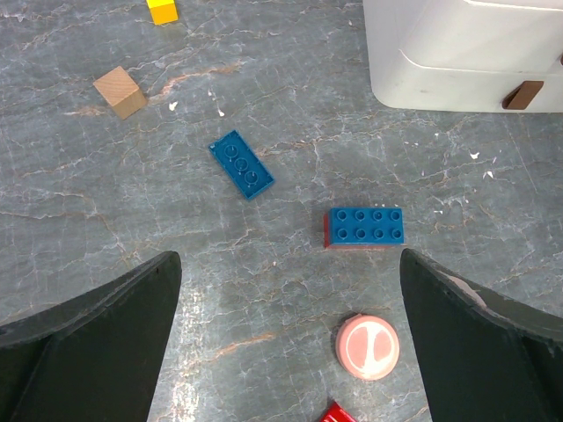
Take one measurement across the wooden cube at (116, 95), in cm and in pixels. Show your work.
Physical size ≈ 3.1 cm
Edges: (107, 103), (134, 81)
Apparent size = sqrt((134 - 107)^2 + (103 - 81)^2) = 35 px
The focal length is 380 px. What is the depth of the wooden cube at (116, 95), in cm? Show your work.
Depth = focal length * physical size / apparent size = 380 * 3.1 / 35 = 33.7 cm
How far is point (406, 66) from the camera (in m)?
0.333
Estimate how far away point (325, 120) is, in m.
0.390
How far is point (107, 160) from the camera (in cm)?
35.6
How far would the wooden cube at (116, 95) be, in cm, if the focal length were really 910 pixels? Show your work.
Depth = focal length * physical size / apparent size = 910 * 3.1 / 35 = 80.6 cm
